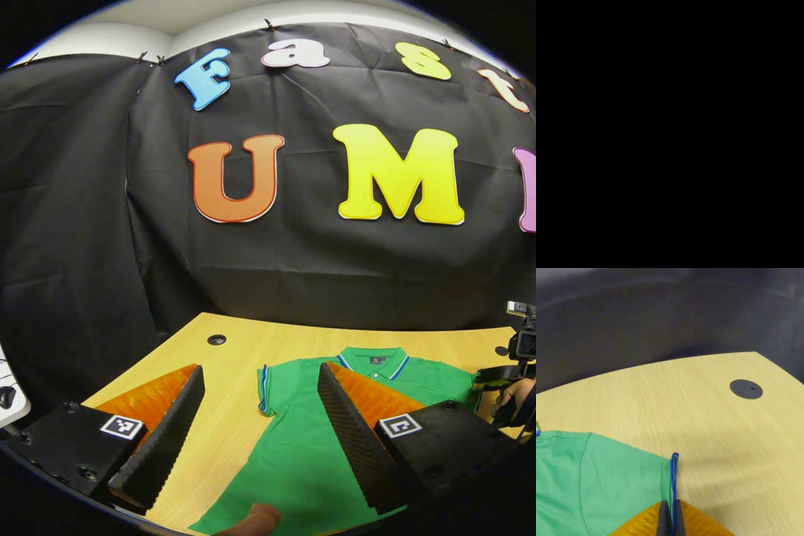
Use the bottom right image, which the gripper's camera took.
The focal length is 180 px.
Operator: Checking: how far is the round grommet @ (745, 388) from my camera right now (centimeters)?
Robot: 26.6
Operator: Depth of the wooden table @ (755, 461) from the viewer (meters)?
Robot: 0.161
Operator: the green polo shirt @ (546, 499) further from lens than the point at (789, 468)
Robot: no
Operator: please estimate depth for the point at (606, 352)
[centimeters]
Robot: 31.3
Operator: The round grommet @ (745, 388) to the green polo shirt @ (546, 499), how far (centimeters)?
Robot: 31.8
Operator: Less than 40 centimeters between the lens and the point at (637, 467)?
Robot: yes
